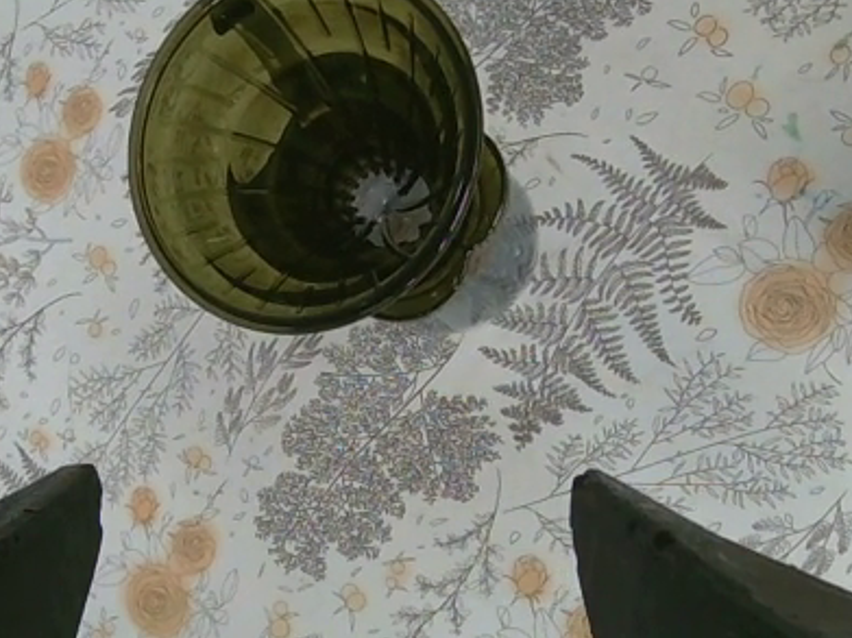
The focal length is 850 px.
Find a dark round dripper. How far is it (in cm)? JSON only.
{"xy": [321, 179], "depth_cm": 30.3}
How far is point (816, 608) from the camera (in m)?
0.083
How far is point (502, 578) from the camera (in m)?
0.425
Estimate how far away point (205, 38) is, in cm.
25.3
